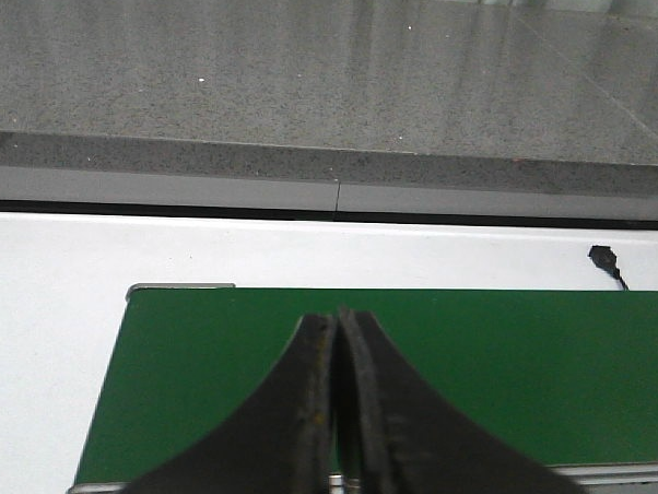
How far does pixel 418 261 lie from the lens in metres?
0.570

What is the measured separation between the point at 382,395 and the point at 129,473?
27.0cm

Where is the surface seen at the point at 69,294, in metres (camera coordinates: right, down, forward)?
(-0.234, 0.043, 0.491)

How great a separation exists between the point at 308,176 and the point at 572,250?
1.011 ft

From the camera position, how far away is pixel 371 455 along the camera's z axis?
0.224 feet

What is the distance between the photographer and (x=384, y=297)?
1.390 feet

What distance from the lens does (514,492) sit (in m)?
0.054

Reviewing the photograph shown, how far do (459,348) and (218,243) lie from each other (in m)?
0.285

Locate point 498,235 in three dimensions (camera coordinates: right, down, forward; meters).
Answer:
(0.196, -0.013, 0.617)

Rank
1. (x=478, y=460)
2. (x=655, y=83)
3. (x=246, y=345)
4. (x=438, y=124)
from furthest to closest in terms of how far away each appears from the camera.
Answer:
(x=655, y=83) > (x=438, y=124) > (x=246, y=345) > (x=478, y=460)

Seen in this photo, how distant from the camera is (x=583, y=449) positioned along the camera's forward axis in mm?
334

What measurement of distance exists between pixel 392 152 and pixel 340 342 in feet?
1.524

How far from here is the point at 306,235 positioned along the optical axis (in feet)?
1.930

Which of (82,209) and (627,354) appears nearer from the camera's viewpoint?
(627,354)

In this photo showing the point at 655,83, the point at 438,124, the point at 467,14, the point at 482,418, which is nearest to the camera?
the point at 482,418

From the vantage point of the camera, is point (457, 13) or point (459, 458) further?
point (457, 13)

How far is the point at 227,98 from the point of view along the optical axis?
2.033ft

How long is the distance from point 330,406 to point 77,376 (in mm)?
391

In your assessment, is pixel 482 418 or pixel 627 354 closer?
pixel 482 418

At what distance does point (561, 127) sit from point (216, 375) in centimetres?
50.2

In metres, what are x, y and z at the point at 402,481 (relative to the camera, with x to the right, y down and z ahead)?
(0.008, 0.025, 0.059)

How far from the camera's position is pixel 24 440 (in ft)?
1.254

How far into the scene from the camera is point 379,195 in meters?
0.601
